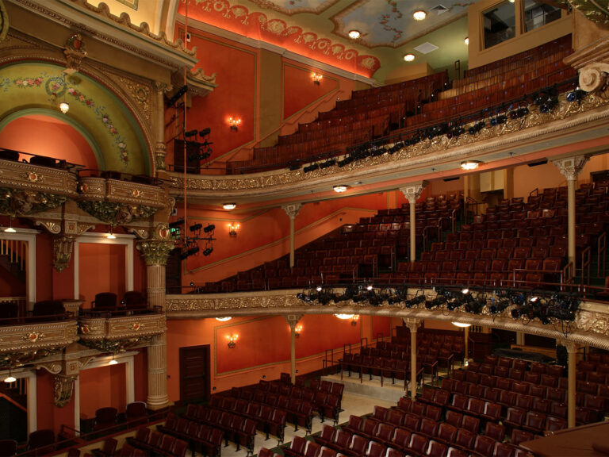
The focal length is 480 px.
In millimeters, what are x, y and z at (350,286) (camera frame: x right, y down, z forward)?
(1220, 1502, 12429)

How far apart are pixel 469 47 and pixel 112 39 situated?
11466 mm

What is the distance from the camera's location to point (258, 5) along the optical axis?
1611 centimetres

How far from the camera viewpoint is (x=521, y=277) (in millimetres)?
9754

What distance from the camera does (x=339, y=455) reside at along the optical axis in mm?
8197

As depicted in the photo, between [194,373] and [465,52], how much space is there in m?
15.5

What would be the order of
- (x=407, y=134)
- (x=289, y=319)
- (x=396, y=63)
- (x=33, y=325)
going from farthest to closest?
(x=396, y=63) > (x=289, y=319) > (x=407, y=134) > (x=33, y=325)

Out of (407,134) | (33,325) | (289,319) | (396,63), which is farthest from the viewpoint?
(396,63)

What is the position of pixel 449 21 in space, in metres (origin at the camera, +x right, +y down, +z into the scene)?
(5.23, -7.45, 16.98)

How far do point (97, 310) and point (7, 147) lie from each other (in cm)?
442

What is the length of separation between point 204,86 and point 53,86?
4089 mm

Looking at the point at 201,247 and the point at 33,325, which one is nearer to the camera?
the point at 33,325

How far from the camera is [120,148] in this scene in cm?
1304

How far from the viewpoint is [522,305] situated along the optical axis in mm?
8470

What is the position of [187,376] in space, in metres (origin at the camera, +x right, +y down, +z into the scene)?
(-3.47, 4.41, 14.46)

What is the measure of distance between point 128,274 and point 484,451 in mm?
9730

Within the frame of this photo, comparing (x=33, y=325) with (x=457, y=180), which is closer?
(x=33, y=325)

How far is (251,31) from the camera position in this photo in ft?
54.8

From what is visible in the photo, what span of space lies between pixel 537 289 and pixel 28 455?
10702 millimetres

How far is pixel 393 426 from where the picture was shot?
9100 mm

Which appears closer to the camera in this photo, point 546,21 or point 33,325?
point 33,325

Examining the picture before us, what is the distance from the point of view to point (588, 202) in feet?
38.7

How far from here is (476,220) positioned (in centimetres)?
1375
